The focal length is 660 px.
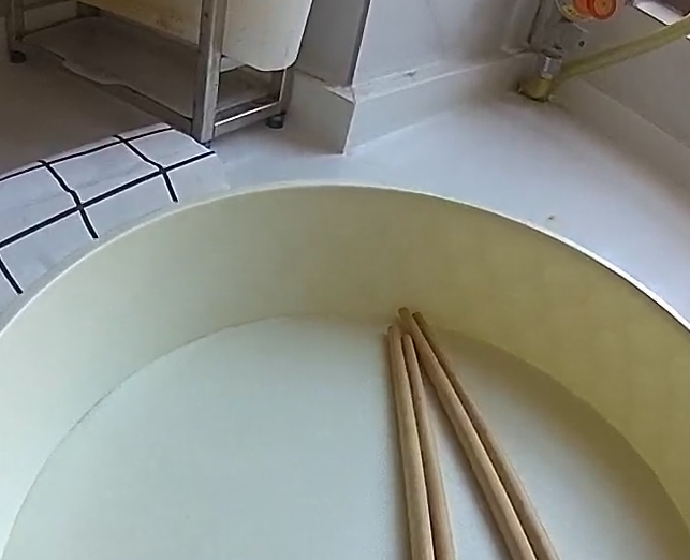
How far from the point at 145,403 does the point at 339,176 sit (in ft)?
0.766

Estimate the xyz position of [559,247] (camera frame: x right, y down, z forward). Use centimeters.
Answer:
(8.5, -1.6, 25.2)

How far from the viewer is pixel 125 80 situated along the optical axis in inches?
15.92

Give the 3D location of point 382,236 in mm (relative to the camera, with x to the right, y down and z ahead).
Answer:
(15, -17, 252)

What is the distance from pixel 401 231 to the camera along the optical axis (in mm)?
253

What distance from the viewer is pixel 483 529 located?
20.7 cm

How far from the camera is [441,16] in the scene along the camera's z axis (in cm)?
46.3

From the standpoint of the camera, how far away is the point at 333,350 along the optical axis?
0.821ft

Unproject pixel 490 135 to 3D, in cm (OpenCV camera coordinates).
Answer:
(12.0, -11.9, 51.8)

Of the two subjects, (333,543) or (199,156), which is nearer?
(333,543)

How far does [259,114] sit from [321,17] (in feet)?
0.249

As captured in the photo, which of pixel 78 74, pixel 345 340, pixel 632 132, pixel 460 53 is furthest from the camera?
pixel 632 132

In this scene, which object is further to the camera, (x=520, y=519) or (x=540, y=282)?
(x=540, y=282)

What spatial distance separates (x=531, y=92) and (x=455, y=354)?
1.420 feet

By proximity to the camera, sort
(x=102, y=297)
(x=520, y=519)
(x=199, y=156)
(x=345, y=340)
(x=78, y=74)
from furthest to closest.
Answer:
(x=78, y=74), (x=199, y=156), (x=345, y=340), (x=520, y=519), (x=102, y=297)

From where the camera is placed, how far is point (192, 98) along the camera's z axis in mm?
398

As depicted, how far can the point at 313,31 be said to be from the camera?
0.405 meters

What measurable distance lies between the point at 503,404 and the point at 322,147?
0.235 metres

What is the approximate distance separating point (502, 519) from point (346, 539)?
56 millimetres

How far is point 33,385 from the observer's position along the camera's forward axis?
0.546 feet

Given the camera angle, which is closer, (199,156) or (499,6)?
(199,156)

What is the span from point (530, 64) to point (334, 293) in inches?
17.94

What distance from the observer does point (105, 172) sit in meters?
0.314
